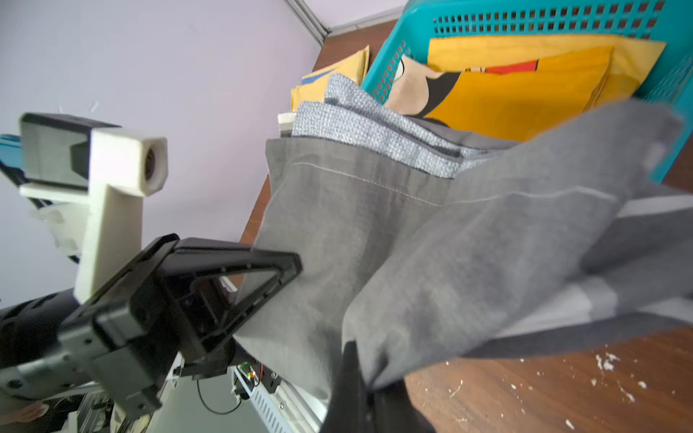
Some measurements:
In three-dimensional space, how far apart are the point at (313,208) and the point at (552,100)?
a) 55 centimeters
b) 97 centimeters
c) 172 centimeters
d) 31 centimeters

d) 31 centimeters

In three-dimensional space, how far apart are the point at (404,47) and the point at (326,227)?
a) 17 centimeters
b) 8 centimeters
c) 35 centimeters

c) 35 centimeters

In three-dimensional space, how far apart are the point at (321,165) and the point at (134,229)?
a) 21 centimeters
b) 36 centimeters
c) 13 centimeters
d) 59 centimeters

c) 13 centimeters

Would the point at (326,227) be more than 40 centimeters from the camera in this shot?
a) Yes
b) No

b) No

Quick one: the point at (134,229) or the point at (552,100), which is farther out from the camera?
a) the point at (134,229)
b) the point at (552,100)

b) the point at (552,100)

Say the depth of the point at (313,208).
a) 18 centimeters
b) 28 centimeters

a) 18 centimeters

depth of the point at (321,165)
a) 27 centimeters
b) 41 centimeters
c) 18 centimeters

c) 18 centimeters

